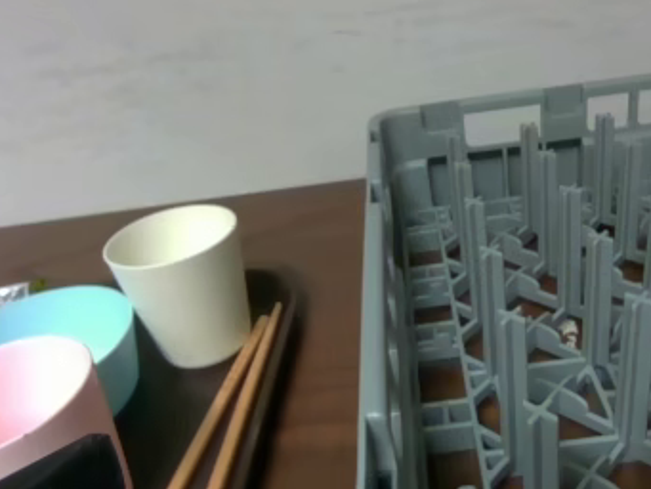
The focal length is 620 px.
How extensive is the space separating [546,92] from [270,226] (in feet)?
0.852

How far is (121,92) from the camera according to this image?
60.0 cm

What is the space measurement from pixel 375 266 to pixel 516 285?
0.559 ft

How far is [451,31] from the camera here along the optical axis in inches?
21.21

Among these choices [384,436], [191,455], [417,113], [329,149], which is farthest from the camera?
[329,149]

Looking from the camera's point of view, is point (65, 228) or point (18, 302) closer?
point (18, 302)

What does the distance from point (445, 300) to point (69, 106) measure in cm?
41.1

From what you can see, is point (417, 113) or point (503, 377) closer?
point (503, 377)

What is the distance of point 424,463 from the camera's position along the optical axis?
280mm

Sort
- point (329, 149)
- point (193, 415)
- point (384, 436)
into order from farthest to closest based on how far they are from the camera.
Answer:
point (329, 149)
point (193, 415)
point (384, 436)

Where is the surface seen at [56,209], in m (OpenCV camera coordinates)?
(-0.267, -0.035, 0.667)

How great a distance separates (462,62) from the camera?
0.550 meters

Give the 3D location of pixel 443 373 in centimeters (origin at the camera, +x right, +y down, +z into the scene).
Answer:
(6.8, 7.3, 34.5)

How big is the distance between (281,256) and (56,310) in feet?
0.541

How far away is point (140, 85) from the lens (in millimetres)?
595

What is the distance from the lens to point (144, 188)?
64.6cm

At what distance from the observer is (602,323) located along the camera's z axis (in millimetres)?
308

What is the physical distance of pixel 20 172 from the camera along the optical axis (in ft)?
2.134

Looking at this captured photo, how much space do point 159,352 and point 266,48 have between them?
0.953 ft

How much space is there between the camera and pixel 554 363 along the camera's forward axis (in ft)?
1.046

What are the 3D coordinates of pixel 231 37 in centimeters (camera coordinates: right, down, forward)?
(-7.9, -18.1, 56.4)

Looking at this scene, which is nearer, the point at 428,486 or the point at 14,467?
the point at 14,467

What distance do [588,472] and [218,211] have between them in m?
0.253
